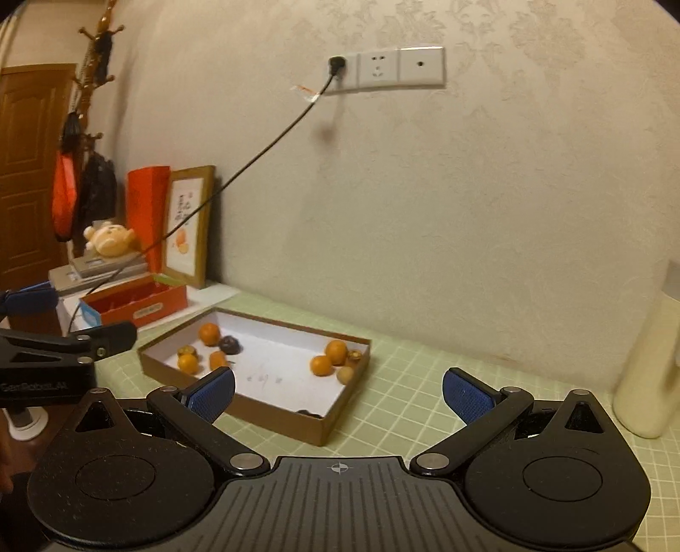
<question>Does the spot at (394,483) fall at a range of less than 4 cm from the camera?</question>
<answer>No</answer>
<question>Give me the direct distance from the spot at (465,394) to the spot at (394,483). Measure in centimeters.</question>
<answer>Roughly 7.2 cm in a straight line.</answer>
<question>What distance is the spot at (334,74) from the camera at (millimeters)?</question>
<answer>It's 539 mm away.</answer>
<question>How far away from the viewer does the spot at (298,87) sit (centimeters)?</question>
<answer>It's 55.1 cm away.</answer>
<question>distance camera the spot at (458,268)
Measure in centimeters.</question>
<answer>It's about 55.5 cm away.</answer>
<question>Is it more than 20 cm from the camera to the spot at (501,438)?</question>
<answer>No</answer>
